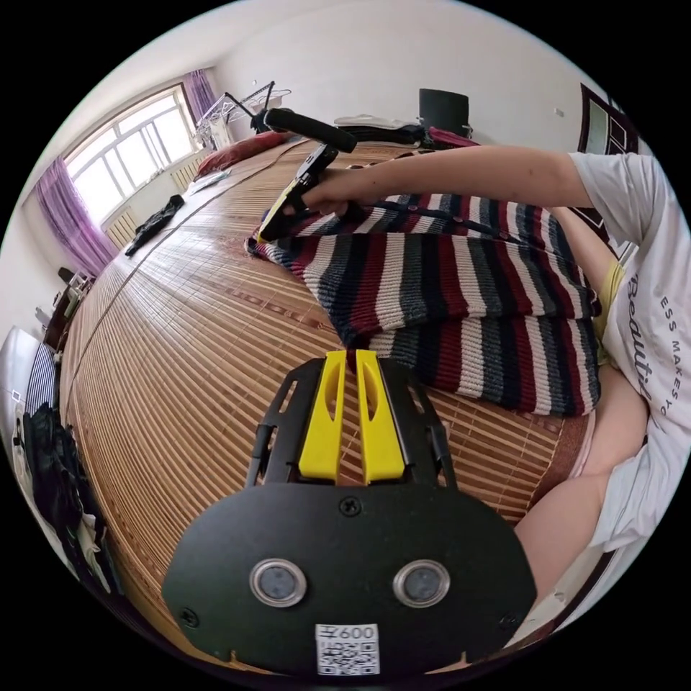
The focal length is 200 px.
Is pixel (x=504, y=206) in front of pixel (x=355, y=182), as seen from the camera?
no
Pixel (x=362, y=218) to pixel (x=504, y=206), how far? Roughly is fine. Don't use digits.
fifty centimetres
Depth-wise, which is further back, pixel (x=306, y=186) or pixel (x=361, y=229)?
pixel (x=361, y=229)
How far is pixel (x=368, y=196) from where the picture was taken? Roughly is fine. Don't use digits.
thirty-seven centimetres
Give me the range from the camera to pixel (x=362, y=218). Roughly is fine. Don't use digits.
forty-six centimetres
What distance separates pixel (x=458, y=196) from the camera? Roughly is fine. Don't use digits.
forty-nine centimetres
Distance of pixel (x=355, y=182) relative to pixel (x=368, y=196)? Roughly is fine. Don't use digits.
four centimetres
